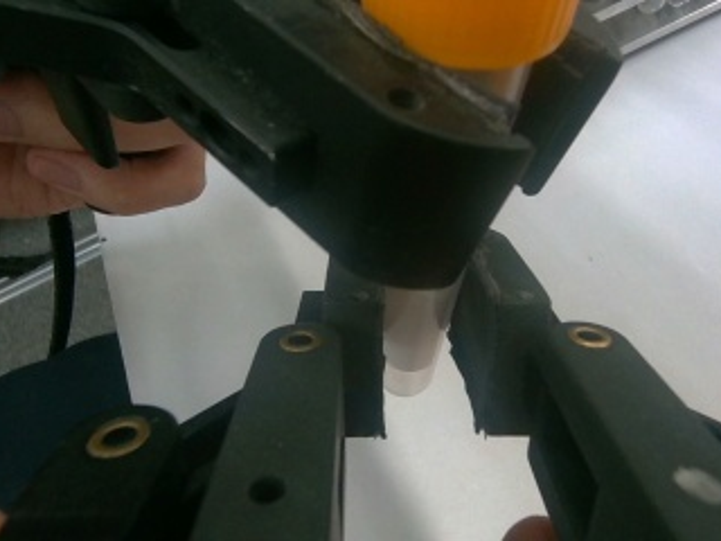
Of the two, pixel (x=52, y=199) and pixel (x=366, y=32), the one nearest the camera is pixel (x=366, y=32).
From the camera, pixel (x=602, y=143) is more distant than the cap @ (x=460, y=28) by 20.4 cm.
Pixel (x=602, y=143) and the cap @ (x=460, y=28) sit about 23.9 cm from each other.
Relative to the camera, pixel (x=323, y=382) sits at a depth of 6.5 cm.
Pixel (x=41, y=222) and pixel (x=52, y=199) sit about 141.7 cm from each other.
